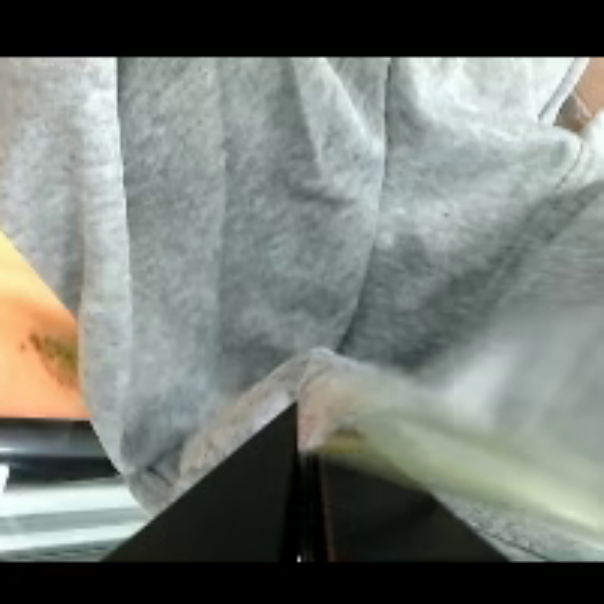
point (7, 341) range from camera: 10 inches
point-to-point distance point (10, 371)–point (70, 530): 4 inches
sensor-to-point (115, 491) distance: 13 inches
